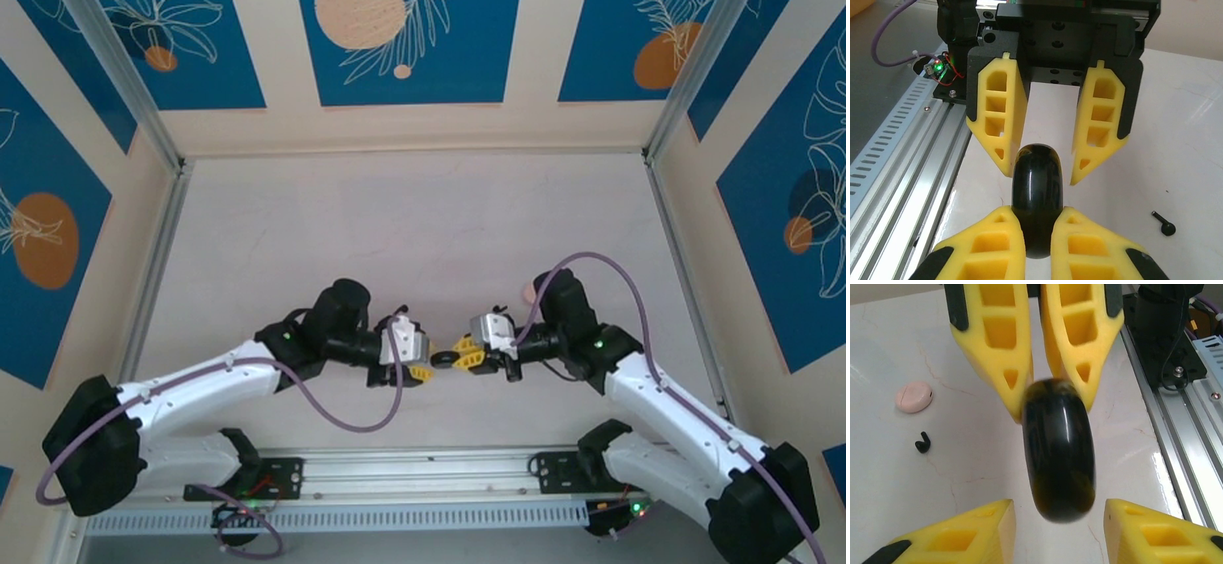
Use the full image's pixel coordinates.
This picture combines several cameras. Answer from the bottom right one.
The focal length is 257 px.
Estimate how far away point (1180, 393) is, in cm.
30.7
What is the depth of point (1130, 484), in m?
0.253
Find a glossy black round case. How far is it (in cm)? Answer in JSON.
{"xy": [1059, 450], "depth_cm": 7.2}
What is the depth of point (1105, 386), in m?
0.330
